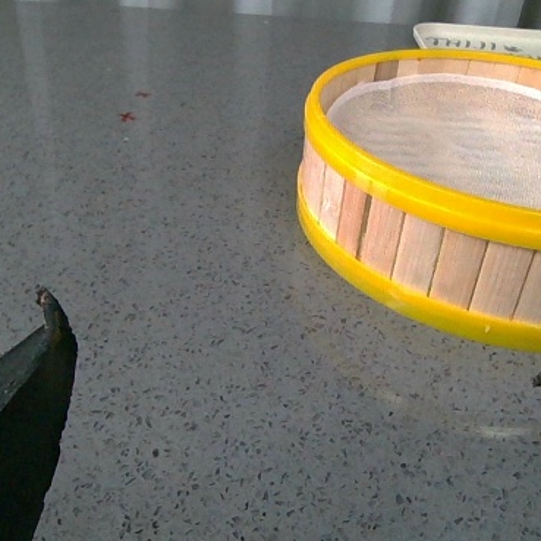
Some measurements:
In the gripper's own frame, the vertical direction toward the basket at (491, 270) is down.
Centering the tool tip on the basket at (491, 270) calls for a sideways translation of 83 millimetres to the right.
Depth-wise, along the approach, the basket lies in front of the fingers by 113 millimetres.
